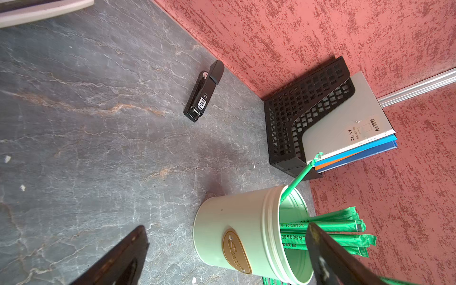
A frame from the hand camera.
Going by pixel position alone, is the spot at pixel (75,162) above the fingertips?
Yes.
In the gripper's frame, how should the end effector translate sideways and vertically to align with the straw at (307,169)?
10.3cm right; 3.3cm down.
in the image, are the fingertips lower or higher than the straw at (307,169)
Lower.
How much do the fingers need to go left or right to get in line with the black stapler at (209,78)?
3.5cm left.
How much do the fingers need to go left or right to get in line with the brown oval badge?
1.2cm right.
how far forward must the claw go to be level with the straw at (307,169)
10.4cm.
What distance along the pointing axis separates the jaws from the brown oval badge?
6.0cm.
